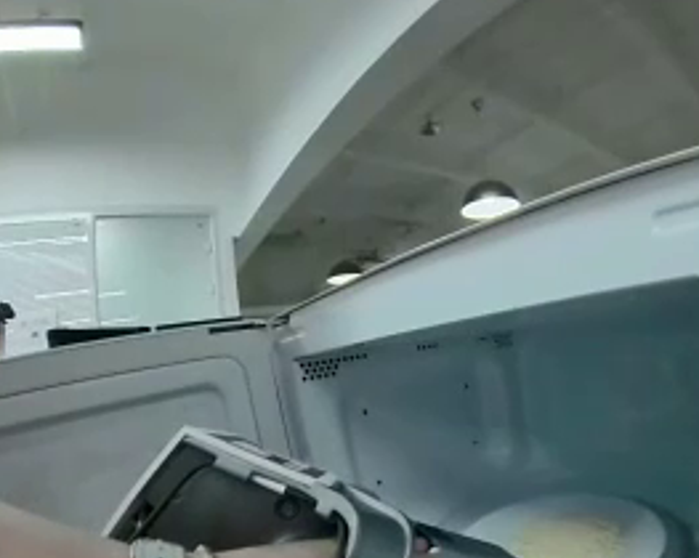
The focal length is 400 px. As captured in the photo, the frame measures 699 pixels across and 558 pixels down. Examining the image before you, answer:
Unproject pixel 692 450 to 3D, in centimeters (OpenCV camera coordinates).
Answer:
(29.9, 14.7, 24.4)

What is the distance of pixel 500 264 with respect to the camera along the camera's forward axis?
139 millimetres

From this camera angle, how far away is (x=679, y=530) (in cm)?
17.2

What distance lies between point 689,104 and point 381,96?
12.758ft

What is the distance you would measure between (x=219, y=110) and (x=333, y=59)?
1.989 m

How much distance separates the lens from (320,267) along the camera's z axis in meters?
6.428

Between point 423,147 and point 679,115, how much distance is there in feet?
9.699

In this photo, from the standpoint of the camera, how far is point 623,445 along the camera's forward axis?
31.0cm

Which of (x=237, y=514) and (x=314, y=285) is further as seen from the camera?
(x=314, y=285)

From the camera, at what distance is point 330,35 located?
2.194 metres

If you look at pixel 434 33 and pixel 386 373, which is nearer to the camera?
pixel 386 373

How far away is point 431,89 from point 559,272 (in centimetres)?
395.7

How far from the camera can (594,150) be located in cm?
450.5

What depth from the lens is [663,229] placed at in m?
0.087

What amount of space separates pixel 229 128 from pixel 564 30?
2863mm

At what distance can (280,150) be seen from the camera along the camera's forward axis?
2.757 metres

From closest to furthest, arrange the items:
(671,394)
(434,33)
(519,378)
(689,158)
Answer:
(689,158) < (671,394) < (519,378) < (434,33)

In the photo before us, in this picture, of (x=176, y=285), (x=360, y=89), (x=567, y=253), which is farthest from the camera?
(x=176, y=285)

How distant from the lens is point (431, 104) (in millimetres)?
3845

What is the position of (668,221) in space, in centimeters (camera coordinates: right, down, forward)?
(8.1, -2.0, 8.6)

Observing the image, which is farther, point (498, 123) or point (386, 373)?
point (498, 123)

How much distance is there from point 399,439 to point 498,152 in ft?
15.990

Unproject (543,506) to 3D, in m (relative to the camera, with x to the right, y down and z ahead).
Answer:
(0.146, 0.183, 0.262)
